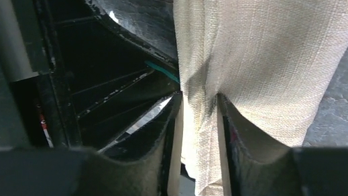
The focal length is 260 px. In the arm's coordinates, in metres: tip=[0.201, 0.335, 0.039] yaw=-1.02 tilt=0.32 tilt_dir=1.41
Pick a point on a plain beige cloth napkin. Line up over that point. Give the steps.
Plain beige cloth napkin: at (257, 2)
Going straight down, the gripper lands at: (201, 93)
Gap right in the picture ≈ 0.025 m
Gap up in the picture ≈ 0.054 m
Picture right, in the arm's axes = (cos(yaw), sin(yaw)) = (cos(-1.02), sin(-1.02)) = (0.523, -0.852)
Picture up, in the arm's axes = (-sin(yaw), cos(yaw)) = (0.852, 0.523)
Move = gap right · picture right + gap up · picture up = 0.025 · (0.523, -0.852) + 0.054 · (0.852, 0.523) = (0.059, 0.007) m
Goal = tip + move = (0.201, 0.335) + (0.059, 0.007) = (0.260, 0.342) m
Distance to move = √(0.059² + 0.007²) = 0.059 m
Lined up before the move (within 0.02 m)? 0.059 ≥ 0.02, so no
